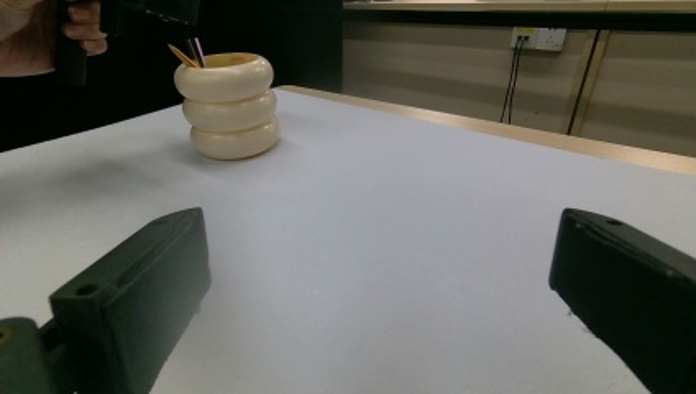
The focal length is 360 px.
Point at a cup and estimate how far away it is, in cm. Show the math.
Position in the image: (228, 94)
Endpoints: (184, 111), (276, 100)
Apparent size = √((276 - 184)² + (111 - 100)²) = 93 px
Real size ≈ 9.6 cm
Distance = focal length × real size / apparent size = 360 × 9.6 / 93 = 37.2 cm
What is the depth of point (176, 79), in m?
0.367
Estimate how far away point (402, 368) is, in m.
0.180
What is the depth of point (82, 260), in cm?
26.2
